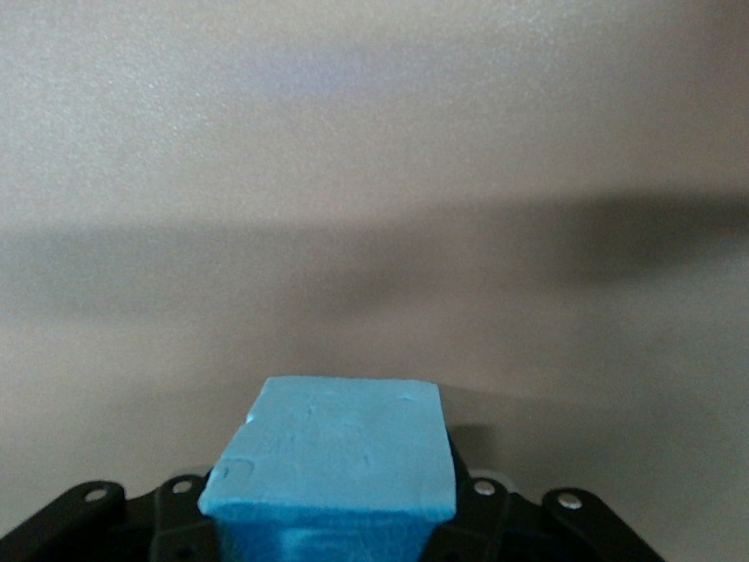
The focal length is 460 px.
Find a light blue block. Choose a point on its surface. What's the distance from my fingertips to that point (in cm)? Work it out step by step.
Where the fingertips would meet: pixel (349, 457), depth: about 16.4 cm
Light blue block: pixel (336, 473), depth: about 10.6 cm
Forward = object depth - fingertip depth = 10.6 - 16.4 = -5.8 cm
Right of the fingertips: about 0.1 cm
Down from the fingertips: about -1.8 cm
Distance = sqrt(forward^2 + right^2 + down^2) = sqrt((-5.8)^2 + 0.1^2 + (-1.8)^2) = 6.1 cm
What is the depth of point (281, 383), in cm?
14.4
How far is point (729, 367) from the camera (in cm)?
14.5
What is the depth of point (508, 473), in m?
0.157
